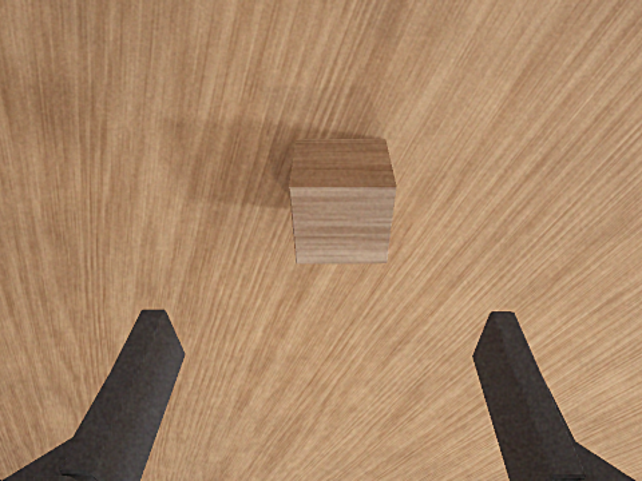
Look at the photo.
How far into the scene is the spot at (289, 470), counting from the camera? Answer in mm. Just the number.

458

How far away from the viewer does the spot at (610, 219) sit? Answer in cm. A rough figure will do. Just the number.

20

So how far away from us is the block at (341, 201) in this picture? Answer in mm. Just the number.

146

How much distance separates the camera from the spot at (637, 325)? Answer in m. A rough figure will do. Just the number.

0.26

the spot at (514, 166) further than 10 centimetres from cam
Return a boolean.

True

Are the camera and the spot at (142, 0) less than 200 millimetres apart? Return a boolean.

True

